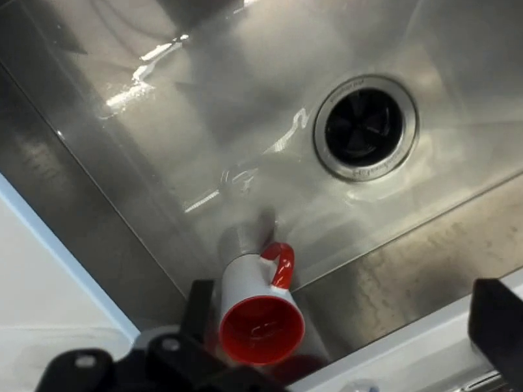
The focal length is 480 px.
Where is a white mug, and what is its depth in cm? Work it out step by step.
Position in the image: (261, 317)
Edge pixels: (250, 254), (266, 364)
Size in the image = sqrt((266 - 250)^2 + (364 - 254)^2) = 111 px
True size ≈ 12.9 cm
Distance from the camera = focal length * true size / size in the image = 480 * 12.9 / 111 = 55.8 cm
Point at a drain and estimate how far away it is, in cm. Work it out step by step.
Position in the image: (365, 123)
Edge pixels: (365, 77), (365, 180)
Size in the image = 180 - 77 = 103 px
True size ≈ 11.4 cm
Distance from the camera = focal length * true size / size in the image = 480 * 11.4 / 103 = 53.1 cm
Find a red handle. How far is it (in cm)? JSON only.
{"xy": [278, 252], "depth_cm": 54.1}
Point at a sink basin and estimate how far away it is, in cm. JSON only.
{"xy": [153, 109], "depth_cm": 49.4}
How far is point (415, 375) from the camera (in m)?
0.474
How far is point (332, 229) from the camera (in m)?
0.576
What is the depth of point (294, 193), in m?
0.552
